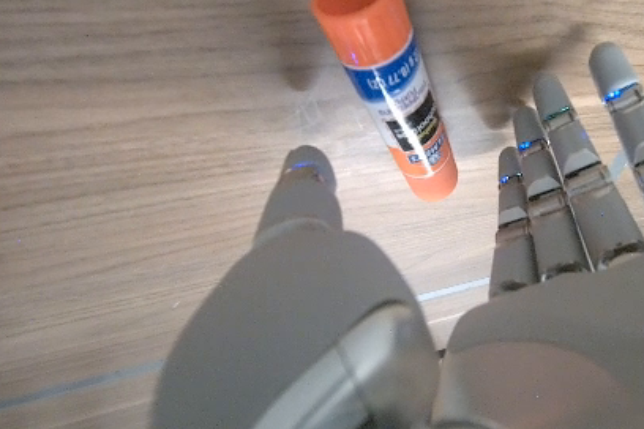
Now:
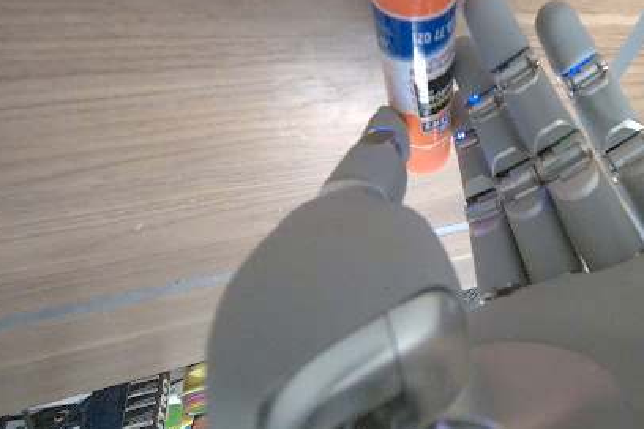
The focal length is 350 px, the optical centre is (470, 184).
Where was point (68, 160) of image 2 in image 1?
[116, 256]
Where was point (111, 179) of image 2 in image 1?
[153, 268]
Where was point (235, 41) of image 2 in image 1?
[273, 149]
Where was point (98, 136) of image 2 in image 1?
[144, 235]
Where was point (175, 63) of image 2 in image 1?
[217, 172]
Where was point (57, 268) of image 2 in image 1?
[99, 344]
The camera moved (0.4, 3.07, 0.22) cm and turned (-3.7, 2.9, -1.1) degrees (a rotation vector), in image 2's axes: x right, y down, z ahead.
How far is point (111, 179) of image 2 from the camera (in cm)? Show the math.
Match in image 1: (153, 268)
Lens distortion: small, but non-square pixels can throw off triangulation
Estimated depth ≈ 19.2 cm
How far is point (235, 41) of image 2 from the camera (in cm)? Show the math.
Match in image 1: (273, 149)
Lens distortion: small, but non-square pixels can throw off triangulation
Estimated depth ≈ 15.3 cm
